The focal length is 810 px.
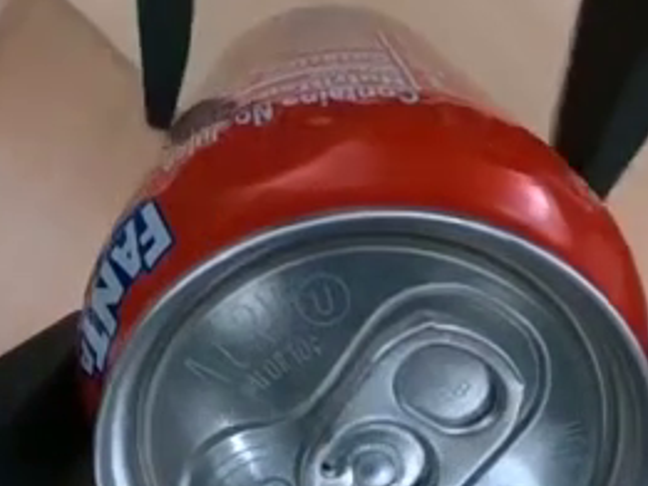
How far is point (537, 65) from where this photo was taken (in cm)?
26.5

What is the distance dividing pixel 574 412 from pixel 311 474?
0.081ft

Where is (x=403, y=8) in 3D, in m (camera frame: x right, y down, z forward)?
(0.025, -0.075, 0.253)

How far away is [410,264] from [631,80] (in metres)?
0.09

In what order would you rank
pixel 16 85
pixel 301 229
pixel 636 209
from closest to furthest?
pixel 301 229 → pixel 636 209 → pixel 16 85

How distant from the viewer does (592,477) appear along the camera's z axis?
77mm

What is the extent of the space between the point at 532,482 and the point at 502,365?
1.3 centimetres

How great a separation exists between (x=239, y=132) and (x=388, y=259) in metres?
0.02

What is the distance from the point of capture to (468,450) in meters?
0.08

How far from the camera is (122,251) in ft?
0.25

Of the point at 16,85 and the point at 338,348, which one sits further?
the point at 16,85

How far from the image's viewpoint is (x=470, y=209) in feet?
0.22

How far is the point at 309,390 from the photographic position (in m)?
0.07

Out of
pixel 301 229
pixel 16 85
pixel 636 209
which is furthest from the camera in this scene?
pixel 16 85

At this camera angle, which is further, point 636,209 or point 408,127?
point 636,209

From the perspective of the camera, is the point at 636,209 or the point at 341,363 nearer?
the point at 341,363

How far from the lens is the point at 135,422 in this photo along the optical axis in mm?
73

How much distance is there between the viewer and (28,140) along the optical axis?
353 millimetres

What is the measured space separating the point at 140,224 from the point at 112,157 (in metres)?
0.30

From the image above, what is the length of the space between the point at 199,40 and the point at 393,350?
0.18m

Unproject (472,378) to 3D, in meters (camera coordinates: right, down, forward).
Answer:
(0.013, 0.012, 0.073)

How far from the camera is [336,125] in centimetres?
7.4

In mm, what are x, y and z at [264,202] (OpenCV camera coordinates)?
(-5, -4, 69)
